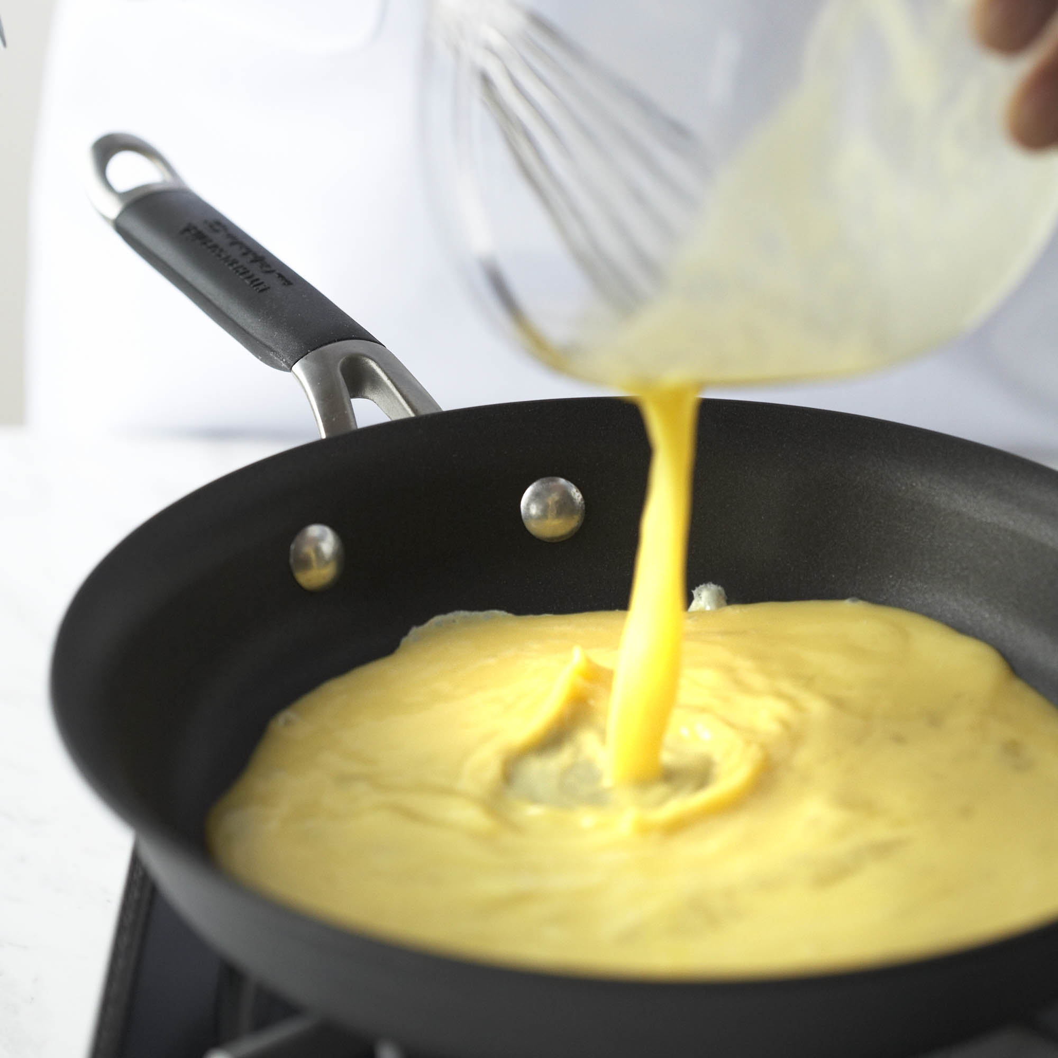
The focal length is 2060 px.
[INFO] farther item, the metal rivet seen at (552, 509) vs pixel (754, 904): The metal rivet seen at (552, 509).
[INFO] farther one between pixel (1041, 416) and pixel (847, 534): Pixel (1041, 416).
[INFO] pixel (283, 506) depth from viewpoint: 41.7 centimetres.
[INFO] distance between pixel (283, 506) and the metal rivet seen at (552, 509): 5.9 centimetres.
